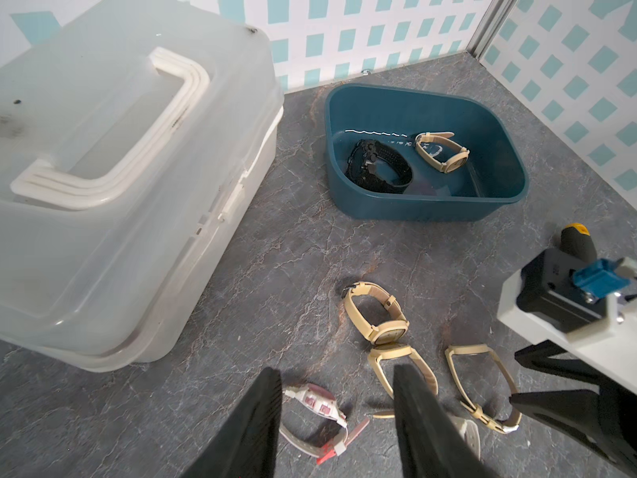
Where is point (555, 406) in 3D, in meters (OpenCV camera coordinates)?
(0.178, 0.117, 0.192)

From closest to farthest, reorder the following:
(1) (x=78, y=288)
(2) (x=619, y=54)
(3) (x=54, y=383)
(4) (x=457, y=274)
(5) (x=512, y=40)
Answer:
(1) (x=78, y=288)
(3) (x=54, y=383)
(4) (x=457, y=274)
(2) (x=619, y=54)
(5) (x=512, y=40)

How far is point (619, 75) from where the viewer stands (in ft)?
1.39

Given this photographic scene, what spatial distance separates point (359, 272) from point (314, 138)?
0.624 ft

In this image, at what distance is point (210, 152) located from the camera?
194 millimetres

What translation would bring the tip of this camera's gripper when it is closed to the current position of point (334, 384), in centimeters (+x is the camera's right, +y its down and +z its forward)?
(0.9, 7.5, 14.8)

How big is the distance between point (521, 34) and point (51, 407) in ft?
2.85

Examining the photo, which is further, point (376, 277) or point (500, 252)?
point (500, 252)

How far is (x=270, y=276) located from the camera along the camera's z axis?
0.28m

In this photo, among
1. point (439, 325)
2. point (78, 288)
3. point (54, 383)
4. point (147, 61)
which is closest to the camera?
point (78, 288)

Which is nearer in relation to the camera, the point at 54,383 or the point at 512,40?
the point at 54,383

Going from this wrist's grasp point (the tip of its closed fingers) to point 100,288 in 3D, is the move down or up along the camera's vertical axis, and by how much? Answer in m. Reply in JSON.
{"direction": "up", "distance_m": 0.025}

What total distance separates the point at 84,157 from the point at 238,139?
9.7 centimetres

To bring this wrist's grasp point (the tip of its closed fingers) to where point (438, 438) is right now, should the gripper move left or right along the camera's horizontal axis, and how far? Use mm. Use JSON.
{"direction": "right", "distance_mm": 22}

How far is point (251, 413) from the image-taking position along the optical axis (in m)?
0.07

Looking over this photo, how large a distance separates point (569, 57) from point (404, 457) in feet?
2.33

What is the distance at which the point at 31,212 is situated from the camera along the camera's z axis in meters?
0.14

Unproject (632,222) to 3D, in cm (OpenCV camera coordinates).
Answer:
(49.9, -2.4, 39.3)

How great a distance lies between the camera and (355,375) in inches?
9.80

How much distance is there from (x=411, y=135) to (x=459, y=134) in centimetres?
7.5

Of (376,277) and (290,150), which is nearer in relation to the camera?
(376,277)

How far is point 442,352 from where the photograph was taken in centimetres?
26.8

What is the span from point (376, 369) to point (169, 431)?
6.66 inches

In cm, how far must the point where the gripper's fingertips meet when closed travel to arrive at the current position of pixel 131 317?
13.2

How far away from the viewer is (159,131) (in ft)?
0.58

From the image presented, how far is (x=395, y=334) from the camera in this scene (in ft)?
0.82

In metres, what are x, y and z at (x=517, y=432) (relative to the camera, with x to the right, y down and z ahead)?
(0.189, 0.171, 0.246)
